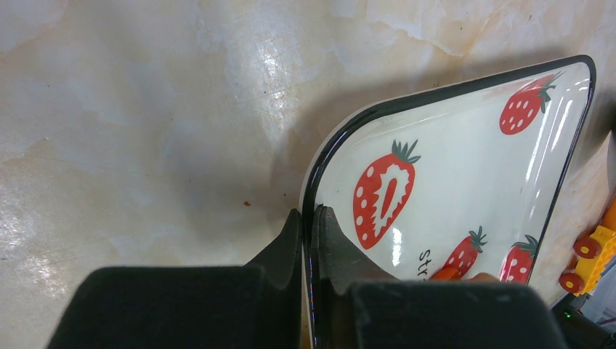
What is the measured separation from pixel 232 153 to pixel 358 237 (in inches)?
3.74

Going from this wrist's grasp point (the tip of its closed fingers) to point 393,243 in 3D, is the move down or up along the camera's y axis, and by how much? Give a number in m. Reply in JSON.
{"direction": "down", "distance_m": 0.027}

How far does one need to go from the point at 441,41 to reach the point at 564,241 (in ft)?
1.306

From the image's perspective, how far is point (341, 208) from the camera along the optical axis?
0.555 ft

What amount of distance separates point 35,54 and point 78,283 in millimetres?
80

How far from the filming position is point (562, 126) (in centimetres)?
26.9

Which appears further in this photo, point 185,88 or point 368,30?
point 368,30

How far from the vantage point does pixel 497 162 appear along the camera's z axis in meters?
0.238

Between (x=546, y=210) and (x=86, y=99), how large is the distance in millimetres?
382

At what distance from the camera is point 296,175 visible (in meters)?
0.149

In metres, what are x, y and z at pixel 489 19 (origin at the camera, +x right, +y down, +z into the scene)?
(0.101, -0.089, 0.178)

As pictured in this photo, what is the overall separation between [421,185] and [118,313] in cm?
19.0

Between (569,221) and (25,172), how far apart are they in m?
0.512

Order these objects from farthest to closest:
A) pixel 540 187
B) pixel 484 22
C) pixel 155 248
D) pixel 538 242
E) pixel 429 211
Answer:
pixel 538 242
pixel 540 187
pixel 429 211
pixel 484 22
pixel 155 248

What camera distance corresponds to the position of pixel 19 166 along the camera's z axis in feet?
0.312

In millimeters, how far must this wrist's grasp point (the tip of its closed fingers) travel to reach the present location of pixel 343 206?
26

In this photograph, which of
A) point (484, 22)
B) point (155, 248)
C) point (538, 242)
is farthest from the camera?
point (538, 242)

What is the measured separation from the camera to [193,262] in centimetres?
13.8

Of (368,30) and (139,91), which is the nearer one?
(139,91)

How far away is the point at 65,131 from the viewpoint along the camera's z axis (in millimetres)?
98

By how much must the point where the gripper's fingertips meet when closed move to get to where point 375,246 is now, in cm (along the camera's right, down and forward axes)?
(3.9, 2.6, 4.9)

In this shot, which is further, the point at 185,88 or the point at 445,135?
the point at 445,135

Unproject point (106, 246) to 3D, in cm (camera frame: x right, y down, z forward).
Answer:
(-7.8, 2.7, 11.6)

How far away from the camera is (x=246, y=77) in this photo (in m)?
0.120

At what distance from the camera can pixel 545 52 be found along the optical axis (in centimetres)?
21.9

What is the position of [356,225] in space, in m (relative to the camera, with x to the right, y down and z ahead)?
(0.025, 0.030, 0.182)

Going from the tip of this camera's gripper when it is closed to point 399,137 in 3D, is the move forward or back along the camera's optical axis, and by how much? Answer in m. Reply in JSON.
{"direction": "forward", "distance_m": 0.022}
